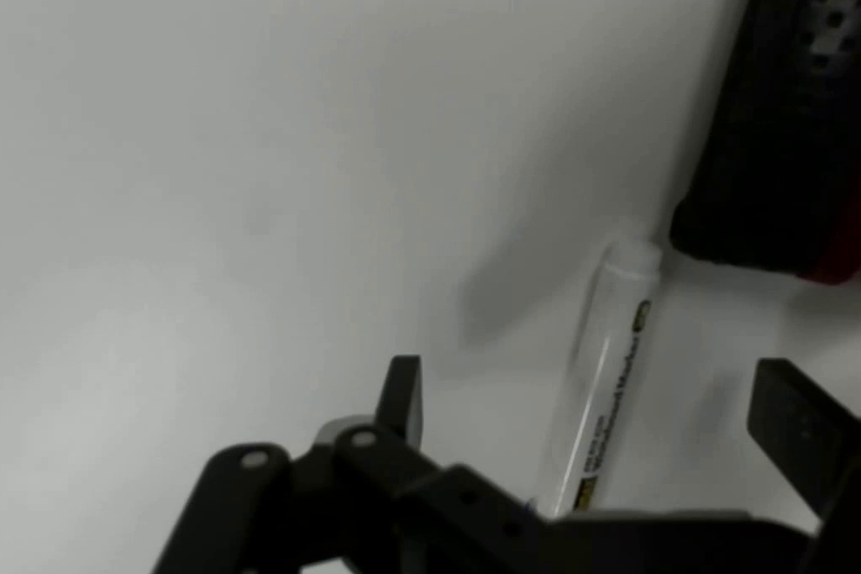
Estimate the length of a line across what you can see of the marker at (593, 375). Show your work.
Real size ≈ 1.8 cm
Endpoints: (567, 368), (627, 385)
Apparent size = √((627 - 567)² + (385 - 368)²) = 62 px
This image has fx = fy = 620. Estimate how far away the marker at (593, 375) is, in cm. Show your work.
Depth = focal length × real size / apparent size = 620 × 1.8 / 62 = 18.0 cm
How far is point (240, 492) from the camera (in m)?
0.099
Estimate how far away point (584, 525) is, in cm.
9.0
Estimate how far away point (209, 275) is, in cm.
17.2
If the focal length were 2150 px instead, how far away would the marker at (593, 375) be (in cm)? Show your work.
Depth = focal length × real size / apparent size = 2150 × 1.8 / 62 = 62.4 cm
